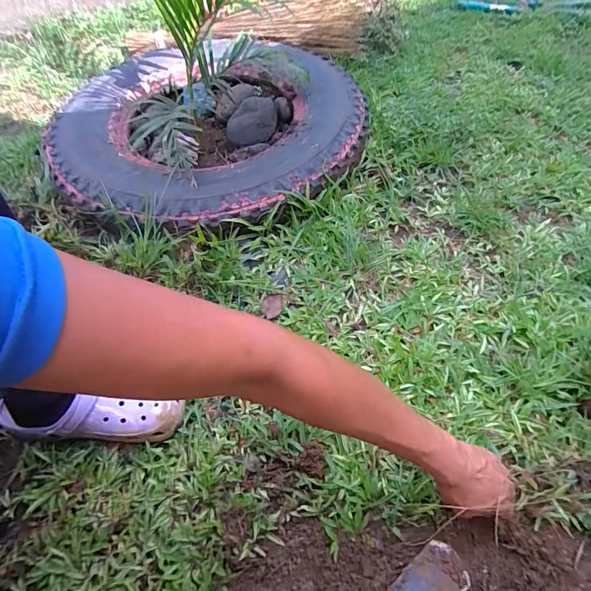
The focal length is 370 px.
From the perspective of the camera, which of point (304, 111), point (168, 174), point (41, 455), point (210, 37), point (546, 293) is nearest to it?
point (41, 455)

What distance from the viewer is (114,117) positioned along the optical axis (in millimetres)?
845

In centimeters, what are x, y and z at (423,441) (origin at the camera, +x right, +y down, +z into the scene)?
(11.6, 13.2, 33.6)

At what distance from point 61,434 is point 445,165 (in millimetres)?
856

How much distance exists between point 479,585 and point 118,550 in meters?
0.425

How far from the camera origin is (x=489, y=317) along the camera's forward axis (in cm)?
59.8

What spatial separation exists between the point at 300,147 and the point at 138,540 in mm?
670

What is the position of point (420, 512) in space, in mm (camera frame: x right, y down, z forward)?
(150, 261, 445)

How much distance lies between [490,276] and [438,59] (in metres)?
0.815

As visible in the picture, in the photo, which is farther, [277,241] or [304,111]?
[304,111]

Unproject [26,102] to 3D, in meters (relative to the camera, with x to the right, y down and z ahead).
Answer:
(-0.761, -0.545, 1.046)

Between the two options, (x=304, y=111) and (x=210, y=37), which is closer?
(x=304, y=111)

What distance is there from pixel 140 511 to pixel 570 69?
1.428 meters

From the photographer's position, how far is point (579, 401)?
50.0cm

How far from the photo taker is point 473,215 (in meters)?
0.725

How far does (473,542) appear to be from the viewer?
44.3 centimetres

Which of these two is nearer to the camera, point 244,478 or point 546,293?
point 244,478

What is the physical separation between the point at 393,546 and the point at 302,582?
0.115 meters

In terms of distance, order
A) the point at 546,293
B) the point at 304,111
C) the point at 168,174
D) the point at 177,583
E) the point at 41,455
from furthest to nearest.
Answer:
the point at 304,111 → the point at 168,174 → the point at 546,293 → the point at 41,455 → the point at 177,583

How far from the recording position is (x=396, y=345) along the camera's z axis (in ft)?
1.861

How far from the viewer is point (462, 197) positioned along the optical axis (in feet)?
2.504

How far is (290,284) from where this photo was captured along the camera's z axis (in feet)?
2.115

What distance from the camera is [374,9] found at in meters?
1.090
